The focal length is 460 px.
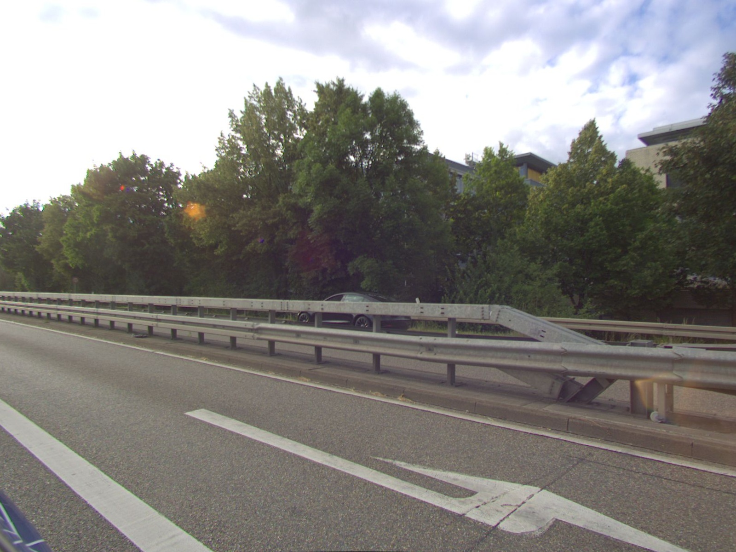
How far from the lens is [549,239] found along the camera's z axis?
24.3m

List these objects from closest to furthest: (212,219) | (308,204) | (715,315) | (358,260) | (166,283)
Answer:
(308,204) < (358,260) < (212,219) < (715,315) < (166,283)

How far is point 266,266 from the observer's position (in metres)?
28.0

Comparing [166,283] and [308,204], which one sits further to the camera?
[166,283]

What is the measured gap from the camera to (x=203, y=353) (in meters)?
9.11

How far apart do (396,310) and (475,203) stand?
96.7 ft

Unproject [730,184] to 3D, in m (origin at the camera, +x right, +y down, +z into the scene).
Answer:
(10.81, -2.65, 13.83)

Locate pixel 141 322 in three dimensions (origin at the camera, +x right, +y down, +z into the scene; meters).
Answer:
(-5.79, 1.15, 11.63)

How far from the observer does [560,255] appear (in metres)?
25.0

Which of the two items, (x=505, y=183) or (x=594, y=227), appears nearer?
(x=594, y=227)

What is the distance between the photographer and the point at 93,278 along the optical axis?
4834 cm

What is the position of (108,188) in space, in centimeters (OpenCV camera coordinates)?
(-2417, -789, 4232)

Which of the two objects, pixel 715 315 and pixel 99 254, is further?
pixel 99 254

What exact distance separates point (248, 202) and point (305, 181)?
8.28 m

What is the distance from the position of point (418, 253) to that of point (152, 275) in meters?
28.8

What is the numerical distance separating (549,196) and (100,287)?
1788 inches

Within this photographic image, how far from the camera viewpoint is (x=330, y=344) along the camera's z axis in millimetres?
7150

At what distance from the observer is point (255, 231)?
2451 centimetres

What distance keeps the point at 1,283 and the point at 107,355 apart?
87376 mm

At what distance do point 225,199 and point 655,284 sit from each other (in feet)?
76.7

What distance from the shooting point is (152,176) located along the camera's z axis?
43110 millimetres

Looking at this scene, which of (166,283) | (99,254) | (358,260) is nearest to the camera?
(358,260)

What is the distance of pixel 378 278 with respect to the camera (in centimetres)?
2150
